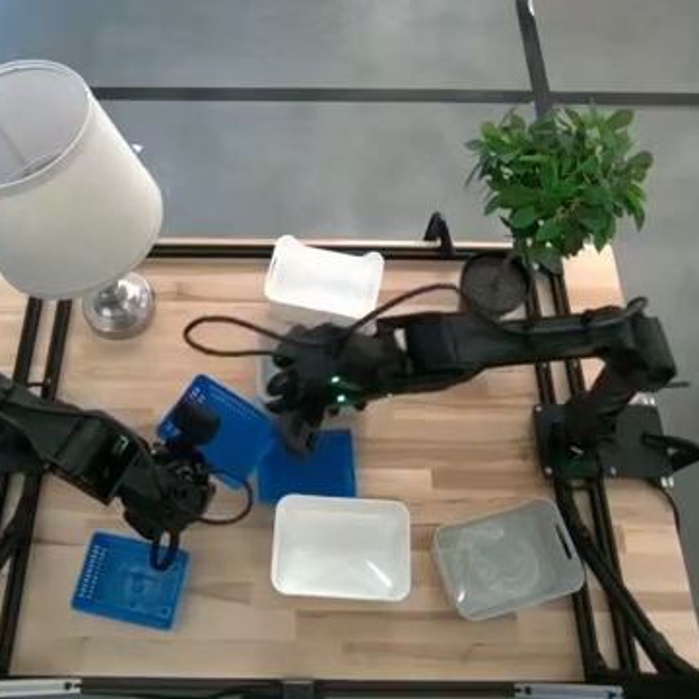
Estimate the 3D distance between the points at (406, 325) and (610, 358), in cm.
21.4
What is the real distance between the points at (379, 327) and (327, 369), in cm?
8.1
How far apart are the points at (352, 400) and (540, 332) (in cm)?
21.1
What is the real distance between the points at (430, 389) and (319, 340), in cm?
12.2
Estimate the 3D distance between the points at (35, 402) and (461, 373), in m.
0.443
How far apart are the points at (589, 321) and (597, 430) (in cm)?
31.7
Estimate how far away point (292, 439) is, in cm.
68.6
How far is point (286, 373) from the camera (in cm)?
68.4
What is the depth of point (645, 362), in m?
0.640
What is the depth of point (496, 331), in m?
0.632
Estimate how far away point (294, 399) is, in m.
0.739
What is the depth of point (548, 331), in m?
0.630
